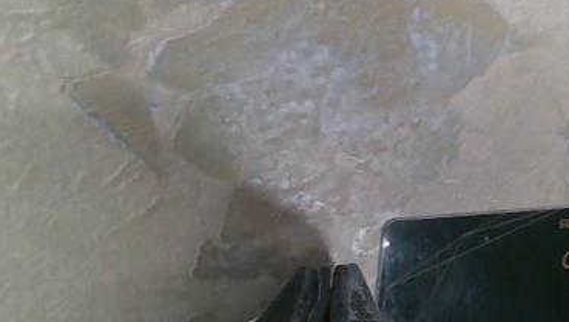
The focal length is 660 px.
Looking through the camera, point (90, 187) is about 0.13m away.
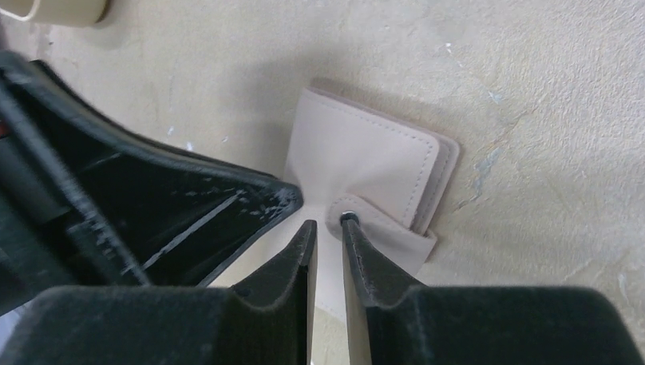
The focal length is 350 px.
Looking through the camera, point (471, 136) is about 0.14m away.
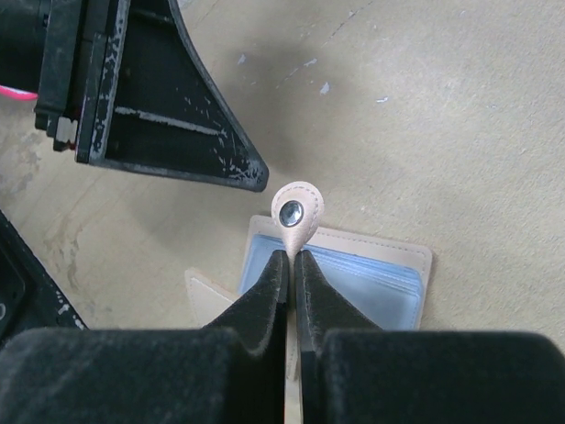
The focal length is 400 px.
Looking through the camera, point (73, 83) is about 0.16m away.
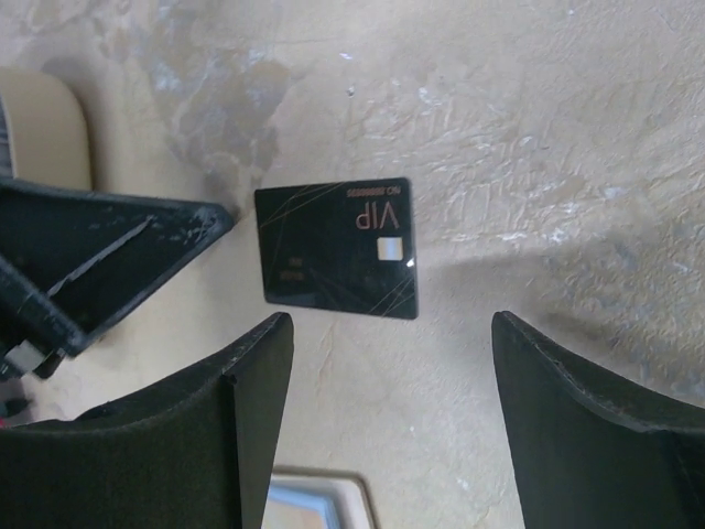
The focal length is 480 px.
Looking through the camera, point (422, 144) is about 0.17m away.
